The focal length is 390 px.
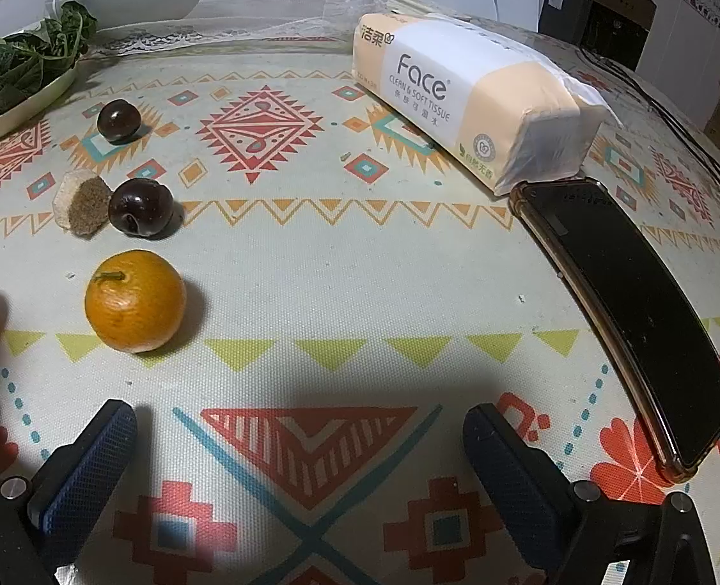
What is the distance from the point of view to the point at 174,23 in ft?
0.858

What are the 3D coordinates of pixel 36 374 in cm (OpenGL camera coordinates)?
(-11.5, -3.1, -10.4)

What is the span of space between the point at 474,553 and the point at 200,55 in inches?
14.89

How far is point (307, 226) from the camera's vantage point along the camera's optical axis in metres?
0.162

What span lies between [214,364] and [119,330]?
3.3 cm

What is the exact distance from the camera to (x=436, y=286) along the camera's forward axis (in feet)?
0.498

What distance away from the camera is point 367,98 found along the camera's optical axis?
0.788 ft

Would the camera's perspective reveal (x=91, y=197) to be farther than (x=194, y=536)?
Yes

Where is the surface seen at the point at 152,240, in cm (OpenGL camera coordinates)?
(-8.7, 2.2, -14.7)

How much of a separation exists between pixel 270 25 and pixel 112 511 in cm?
34.4

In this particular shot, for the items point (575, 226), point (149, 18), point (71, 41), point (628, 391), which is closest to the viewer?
point (628, 391)

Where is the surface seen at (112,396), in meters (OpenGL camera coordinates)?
(-0.080, -0.035, -0.107)

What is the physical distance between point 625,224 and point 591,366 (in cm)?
9.3

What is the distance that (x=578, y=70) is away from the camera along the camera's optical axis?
406mm

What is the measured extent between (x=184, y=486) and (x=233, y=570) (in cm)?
2.9

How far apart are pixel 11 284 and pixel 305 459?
0.149 metres

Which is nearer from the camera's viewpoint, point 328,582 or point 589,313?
point 328,582

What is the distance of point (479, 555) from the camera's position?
0.095m

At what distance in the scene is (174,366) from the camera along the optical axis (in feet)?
0.386

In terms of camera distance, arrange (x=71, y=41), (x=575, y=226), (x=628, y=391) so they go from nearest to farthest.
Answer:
(x=628, y=391) → (x=575, y=226) → (x=71, y=41)

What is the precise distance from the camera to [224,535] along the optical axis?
0.294 ft

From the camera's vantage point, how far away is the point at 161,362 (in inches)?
4.63

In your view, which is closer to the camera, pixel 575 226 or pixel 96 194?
pixel 96 194
